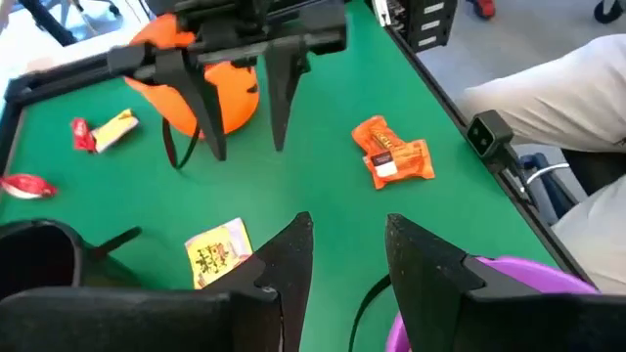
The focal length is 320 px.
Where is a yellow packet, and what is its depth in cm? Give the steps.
Position in the image: (218, 248)
Endpoints: (192, 264), (249, 240)
Size in the image = sqrt((249 - 192)**2 + (264 - 240)**2) = 62 px
True size ~ 7.8 cm
Distance = focal length * true size / size in the image = 320 * 7.8 / 62 = 40.3 cm
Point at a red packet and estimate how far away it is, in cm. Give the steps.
Position in the image: (24, 186)
Endpoints: (28, 174), (28, 198)
Size in the image = 198 - 174 = 24 px
True size ~ 3.9 cm
Distance = focal length * true size / size in the image = 320 * 3.9 / 24 = 52.0 cm
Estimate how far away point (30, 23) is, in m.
2.333
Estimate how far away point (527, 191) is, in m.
0.378
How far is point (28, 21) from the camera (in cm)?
235.4
